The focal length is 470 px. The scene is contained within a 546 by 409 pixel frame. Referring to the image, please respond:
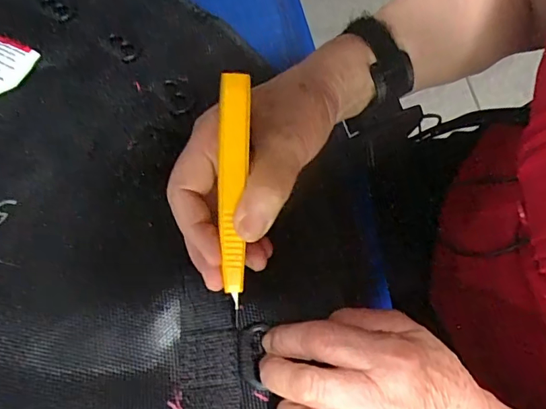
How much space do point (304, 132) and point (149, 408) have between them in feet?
0.62

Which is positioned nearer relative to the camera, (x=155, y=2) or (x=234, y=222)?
(x=234, y=222)

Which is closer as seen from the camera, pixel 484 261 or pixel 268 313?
pixel 484 261

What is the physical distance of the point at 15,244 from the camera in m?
0.33

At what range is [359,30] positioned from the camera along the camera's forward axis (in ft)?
1.09

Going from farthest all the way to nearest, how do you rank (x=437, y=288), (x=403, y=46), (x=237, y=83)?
(x=437, y=288)
(x=403, y=46)
(x=237, y=83)

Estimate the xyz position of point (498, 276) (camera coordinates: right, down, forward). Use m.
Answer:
(0.176, 0.057, 0.368)

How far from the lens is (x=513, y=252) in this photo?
357 millimetres

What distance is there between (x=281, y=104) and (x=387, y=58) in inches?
3.98

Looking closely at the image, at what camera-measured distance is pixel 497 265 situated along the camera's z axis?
0.37 m

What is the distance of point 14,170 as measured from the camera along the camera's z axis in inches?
14.44

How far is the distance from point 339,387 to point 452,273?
196 mm

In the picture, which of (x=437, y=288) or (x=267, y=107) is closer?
(x=267, y=107)

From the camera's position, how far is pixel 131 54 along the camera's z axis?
0.42m

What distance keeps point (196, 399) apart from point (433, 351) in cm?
14.5

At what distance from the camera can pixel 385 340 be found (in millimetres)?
263

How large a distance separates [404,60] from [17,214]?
303 millimetres

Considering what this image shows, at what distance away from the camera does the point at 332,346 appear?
0.26 meters

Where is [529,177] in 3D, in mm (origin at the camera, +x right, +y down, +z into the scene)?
(148, -15, 271)

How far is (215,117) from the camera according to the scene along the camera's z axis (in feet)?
0.94

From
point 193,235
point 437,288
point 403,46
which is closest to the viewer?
point 193,235

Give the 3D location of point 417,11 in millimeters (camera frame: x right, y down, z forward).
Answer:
(106, -141, 343)

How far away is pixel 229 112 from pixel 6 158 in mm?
219
